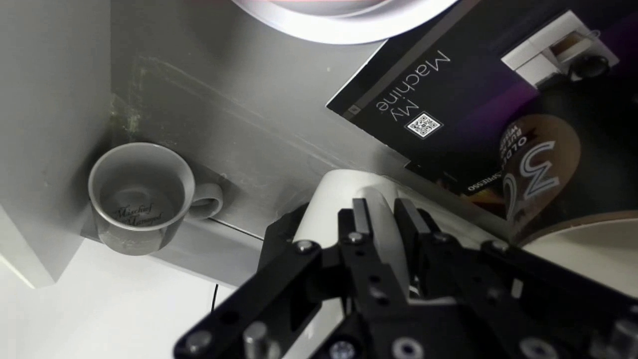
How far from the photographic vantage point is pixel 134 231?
294 millimetres

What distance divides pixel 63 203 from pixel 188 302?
764 millimetres

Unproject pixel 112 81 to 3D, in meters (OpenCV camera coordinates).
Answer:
(-0.163, -0.079, 0.276)

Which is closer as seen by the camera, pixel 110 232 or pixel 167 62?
pixel 167 62

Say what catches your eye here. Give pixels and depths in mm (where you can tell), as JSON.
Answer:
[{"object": "dark printed box", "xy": [438, 99], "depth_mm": 218}, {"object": "decorated cup", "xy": [538, 164], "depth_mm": 178}, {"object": "white mug", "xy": [327, 211]}]

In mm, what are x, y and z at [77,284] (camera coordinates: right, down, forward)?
(-601, 269, 866)

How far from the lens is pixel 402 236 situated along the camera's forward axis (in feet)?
0.50

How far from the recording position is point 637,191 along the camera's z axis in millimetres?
141

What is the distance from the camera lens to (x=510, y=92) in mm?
203

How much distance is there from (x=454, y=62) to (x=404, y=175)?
0.383 feet

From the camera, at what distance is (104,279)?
0.90 m

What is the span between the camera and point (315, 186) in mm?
339

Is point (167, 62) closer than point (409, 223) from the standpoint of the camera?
No

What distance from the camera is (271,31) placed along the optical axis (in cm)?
20.8

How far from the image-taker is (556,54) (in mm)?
179

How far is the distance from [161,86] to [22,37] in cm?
11.1

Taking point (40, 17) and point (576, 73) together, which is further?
point (576, 73)

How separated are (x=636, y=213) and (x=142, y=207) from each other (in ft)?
1.36
